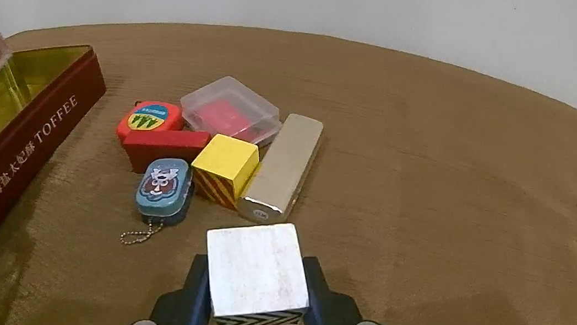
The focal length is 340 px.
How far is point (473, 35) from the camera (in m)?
0.304
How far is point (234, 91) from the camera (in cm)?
25.9
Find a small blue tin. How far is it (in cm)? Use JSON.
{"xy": [164, 192], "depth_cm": 19.3}
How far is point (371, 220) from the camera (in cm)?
19.6
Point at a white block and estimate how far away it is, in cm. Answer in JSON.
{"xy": [255, 264], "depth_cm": 9.2}
